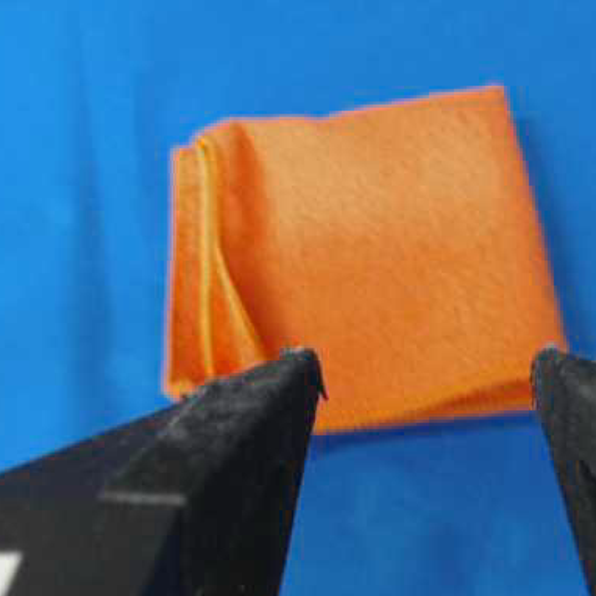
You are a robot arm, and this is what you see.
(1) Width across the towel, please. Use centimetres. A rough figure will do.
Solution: About 14 centimetres.
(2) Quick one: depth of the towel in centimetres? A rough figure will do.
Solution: About 38 centimetres.
